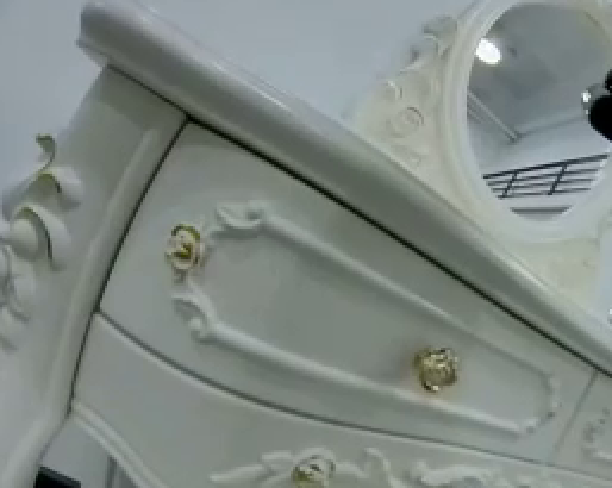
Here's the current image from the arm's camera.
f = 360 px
sensor-to-point at (351, 413) distance = 21.4 centimeters
sensor-to-point at (265, 339) distance = 20.1 centimeters
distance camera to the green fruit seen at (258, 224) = Not visible
